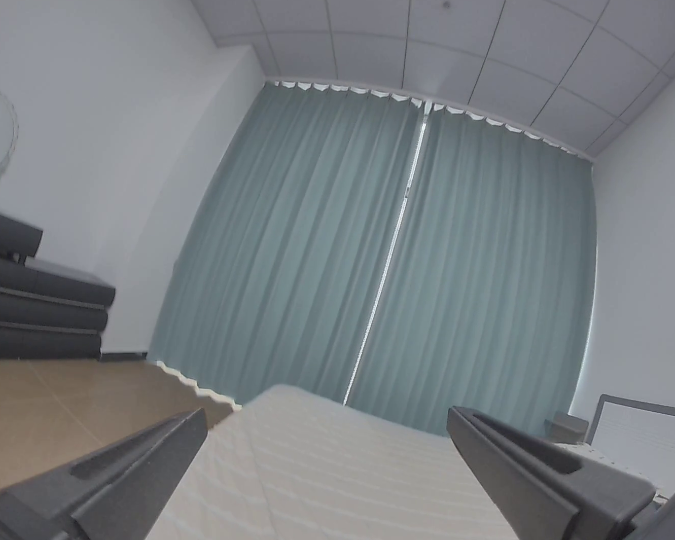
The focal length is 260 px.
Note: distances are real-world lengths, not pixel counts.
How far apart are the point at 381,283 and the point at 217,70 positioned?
234.0 cm

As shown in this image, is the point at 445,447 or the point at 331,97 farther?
the point at 331,97

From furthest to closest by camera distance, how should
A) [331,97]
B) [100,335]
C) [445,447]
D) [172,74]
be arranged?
[331,97] > [172,74] > [100,335] > [445,447]

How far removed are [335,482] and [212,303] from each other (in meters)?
1.664

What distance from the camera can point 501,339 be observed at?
1.622 meters

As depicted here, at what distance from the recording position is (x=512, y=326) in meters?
1.628

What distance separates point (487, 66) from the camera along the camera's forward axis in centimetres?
152.4

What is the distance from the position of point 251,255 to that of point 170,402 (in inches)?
47.13

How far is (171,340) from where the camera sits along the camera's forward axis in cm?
186.8

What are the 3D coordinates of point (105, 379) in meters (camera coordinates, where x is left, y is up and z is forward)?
(1.501, -0.692, 1.250)

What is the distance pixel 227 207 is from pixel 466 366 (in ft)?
7.184

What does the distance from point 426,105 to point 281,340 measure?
2326mm

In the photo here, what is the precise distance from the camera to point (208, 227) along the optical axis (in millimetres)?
2055

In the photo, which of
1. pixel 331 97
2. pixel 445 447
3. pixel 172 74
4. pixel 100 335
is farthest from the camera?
pixel 331 97

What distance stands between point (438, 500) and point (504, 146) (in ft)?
8.148

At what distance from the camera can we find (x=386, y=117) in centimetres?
210.0

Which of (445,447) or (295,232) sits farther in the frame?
(295,232)

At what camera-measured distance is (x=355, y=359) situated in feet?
5.565

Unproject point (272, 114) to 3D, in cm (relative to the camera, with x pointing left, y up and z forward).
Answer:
(60.7, 149.3, 226.4)

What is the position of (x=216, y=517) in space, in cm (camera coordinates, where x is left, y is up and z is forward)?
(21.1, -43.8, 32.0)

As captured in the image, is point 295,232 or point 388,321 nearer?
point 388,321

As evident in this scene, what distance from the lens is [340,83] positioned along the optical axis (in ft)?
7.271

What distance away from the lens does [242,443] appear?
621 millimetres
